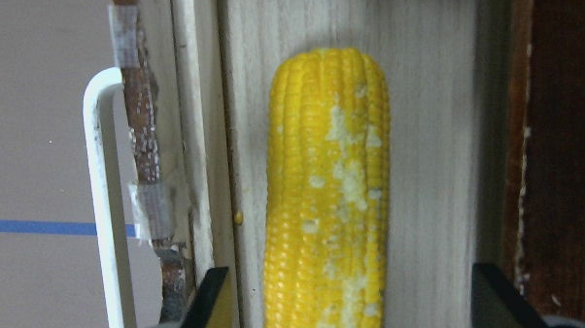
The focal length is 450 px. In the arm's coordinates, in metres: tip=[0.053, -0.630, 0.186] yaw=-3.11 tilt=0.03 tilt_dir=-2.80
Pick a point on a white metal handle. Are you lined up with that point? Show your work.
White metal handle: at (102, 87)
Where the gripper would land: (343, 256)
Error right in the image: about -0.100 m
Error up in the image: about 0.069 m
Image right, in the arm's axes = (cos(yaw), sin(yaw)) = (cos(-3.11), sin(-3.11)) = (-1.000, -0.032)
Image up, in the arm's axes = (-sin(yaw), cos(yaw)) = (0.032, -1.000)
Move = error right * image right + error up * image up = -0.100 * (-1.000, -0.032) + 0.069 * (0.032, -1.000) = (0.102, -0.066) m
Goal = tip + move = (0.053, -0.630) + (0.102, -0.066) = (0.155, -0.696) m
Distance to move = sqrt(0.102^2 + (-0.066)^2) = 0.121 m
Lined up (within 0.02 m)? 0.121 >= 0.02, so no
